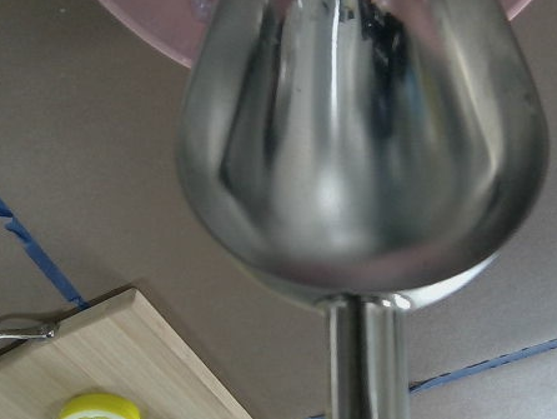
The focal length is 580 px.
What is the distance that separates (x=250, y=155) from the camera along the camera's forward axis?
0.118 m

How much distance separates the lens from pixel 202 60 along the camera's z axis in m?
0.131

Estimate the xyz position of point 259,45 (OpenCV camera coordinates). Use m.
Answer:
(-0.004, -0.035, 0.125)

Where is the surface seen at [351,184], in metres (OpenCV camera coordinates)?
(0.014, -0.005, 0.113)

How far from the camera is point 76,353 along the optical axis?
0.400 metres

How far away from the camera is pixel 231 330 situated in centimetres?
42.1

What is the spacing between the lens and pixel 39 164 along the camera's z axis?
343 millimetres

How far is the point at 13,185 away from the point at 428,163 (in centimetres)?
29.8

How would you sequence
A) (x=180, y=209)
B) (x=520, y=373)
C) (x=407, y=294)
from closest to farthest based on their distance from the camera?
(x=407, y=294) < (x=180, y=209) < (x=520, y=373)

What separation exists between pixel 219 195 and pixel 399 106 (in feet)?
0.135

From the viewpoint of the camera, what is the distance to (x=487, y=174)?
119 mm

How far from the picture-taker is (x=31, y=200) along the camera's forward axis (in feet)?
1.165

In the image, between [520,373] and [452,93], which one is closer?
[452,93]

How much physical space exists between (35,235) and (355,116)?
30.4 centimetres

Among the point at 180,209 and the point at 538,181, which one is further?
the point at 180,209

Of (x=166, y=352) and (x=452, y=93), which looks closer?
(x=452, y=93)

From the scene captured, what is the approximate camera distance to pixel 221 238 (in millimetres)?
121

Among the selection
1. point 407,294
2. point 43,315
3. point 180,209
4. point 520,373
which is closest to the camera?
point 407,294

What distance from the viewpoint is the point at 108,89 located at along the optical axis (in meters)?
0.321

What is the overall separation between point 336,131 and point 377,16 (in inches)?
1.10

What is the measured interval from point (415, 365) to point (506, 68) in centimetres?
36.6

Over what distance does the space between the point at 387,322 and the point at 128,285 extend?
31.4 cm

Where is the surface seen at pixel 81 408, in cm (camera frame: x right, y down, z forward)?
(-13.9, 14.1, 41.1)
